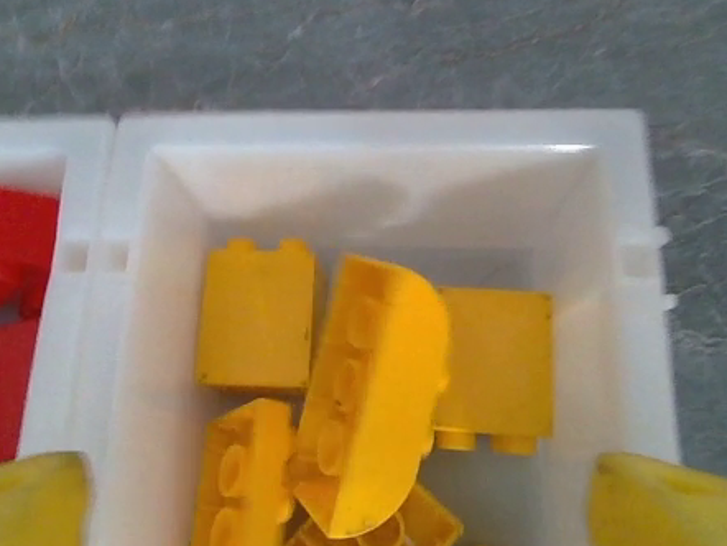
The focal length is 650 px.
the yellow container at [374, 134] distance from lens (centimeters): 14.3
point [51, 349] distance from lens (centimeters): 13.5
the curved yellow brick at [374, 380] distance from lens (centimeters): 14.7
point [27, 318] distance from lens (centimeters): 18.7
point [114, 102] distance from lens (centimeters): 24.1
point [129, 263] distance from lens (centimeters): 13.9
